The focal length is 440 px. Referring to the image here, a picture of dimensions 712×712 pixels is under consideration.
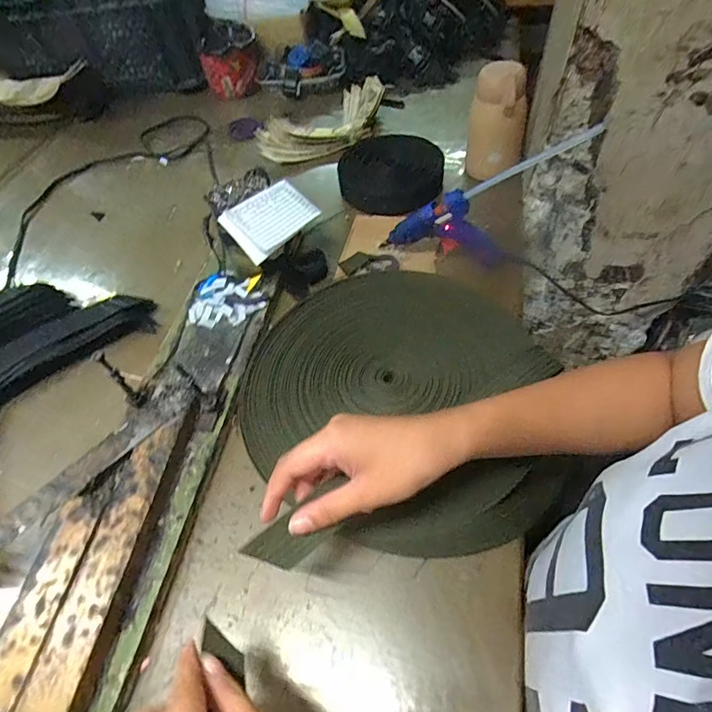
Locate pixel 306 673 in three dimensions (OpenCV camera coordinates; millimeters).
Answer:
(-36, 234, 327)

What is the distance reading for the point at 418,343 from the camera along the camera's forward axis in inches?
17.47

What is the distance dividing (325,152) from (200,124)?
275mm

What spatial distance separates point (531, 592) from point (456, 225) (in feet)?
1.229

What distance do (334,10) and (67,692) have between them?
3.654 feet

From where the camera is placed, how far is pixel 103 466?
38.7cm

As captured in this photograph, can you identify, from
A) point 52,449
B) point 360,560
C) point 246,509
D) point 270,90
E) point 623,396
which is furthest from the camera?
point 270,90

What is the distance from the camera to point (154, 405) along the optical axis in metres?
0.426

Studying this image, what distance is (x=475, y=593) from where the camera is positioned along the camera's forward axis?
348 mm

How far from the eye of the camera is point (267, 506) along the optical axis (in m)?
0.297

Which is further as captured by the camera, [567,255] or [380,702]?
[567,255]

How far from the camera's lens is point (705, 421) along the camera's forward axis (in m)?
0.242

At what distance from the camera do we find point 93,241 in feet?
2.245

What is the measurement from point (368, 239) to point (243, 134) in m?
0.438

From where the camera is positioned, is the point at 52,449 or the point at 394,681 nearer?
the point at 394,681

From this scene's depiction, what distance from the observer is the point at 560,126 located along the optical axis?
0.443m

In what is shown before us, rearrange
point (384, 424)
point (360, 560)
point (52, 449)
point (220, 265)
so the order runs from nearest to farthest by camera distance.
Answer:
point (384, 424) < point (360, 560) < point (52, 449) < point (220, 265)

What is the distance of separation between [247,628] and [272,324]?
0.301 metres

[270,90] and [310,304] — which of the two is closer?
[310,304]

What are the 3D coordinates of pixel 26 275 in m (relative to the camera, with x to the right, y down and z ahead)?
(-0.459, -0.113, 0.619)

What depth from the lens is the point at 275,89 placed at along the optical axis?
2.818 ft

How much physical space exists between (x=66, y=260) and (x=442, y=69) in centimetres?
77.8

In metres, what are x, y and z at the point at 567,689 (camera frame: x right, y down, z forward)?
(0.112, 0.177, 0.236)
